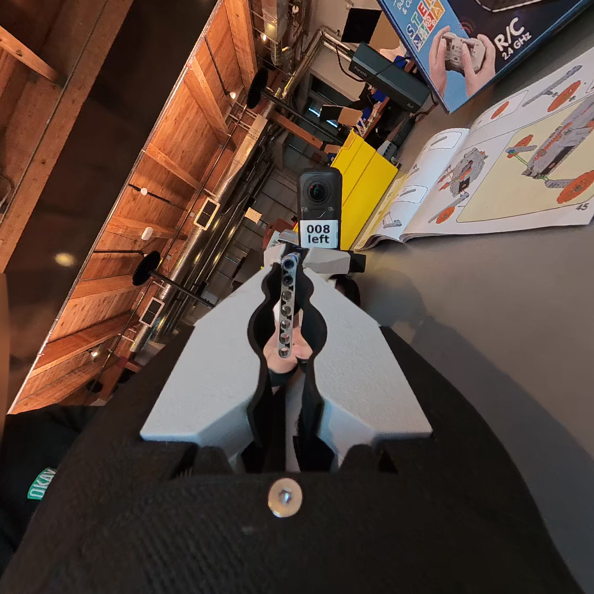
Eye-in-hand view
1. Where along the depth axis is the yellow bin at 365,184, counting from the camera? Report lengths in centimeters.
Looks like 49 centimeters.
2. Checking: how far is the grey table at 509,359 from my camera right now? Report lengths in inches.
Around 5 inches.
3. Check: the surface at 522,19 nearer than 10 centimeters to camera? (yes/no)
No.
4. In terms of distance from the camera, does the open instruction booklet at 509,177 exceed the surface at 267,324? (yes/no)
Yes.
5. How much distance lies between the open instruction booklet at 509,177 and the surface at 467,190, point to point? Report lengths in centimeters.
Roughly 3 centimeters.
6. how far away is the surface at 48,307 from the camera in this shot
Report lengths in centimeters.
Roughly 293 centimeters.
